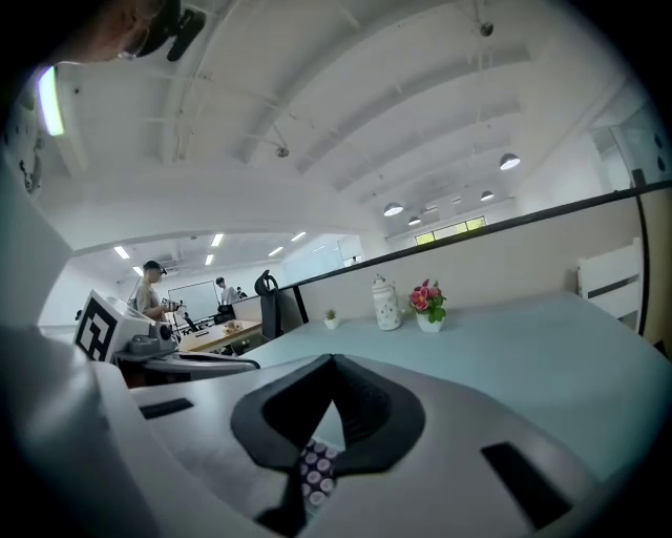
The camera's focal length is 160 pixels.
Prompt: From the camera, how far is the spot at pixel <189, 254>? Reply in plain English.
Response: The depth is 11.7 ft.

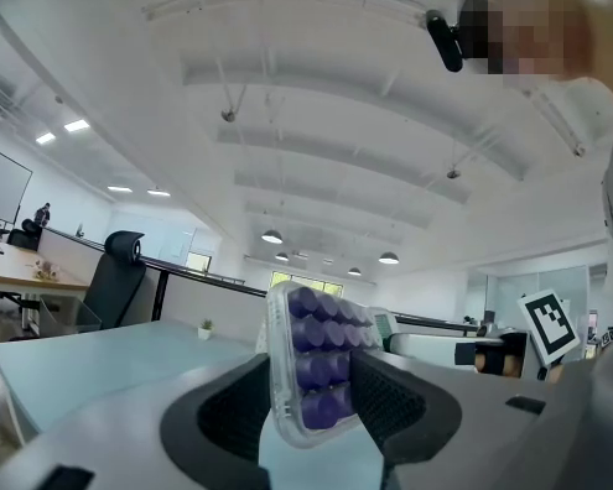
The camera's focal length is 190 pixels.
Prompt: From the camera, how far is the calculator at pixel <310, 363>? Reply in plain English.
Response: The depth is 0.3 ft.

